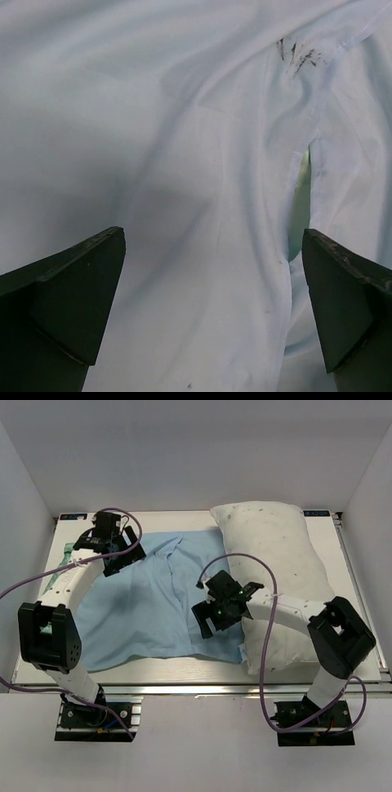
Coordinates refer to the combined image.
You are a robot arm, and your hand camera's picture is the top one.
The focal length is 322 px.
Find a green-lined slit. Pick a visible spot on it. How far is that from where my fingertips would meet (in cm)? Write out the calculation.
Where the fingertips would meet: pixel (211, 235), depth ≈ 14.9 cm
Green-lined slit: pixel (299, 196), depth ≈ 31.2 cm
Forward = object depth − fingertip depth = 31.2 − 14.9 = 16.3 cm
Right of the fingertips ≈ 7.9 cm
Down from the fingertips ≈ -1.9 cm
Distance = √(forward² + right² + down²) = √(16.3² + 7.9² + (-1.9)²) = 18.2 cm
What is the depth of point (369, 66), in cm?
30.0
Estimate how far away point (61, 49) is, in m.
0.224
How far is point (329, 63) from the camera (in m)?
0.286
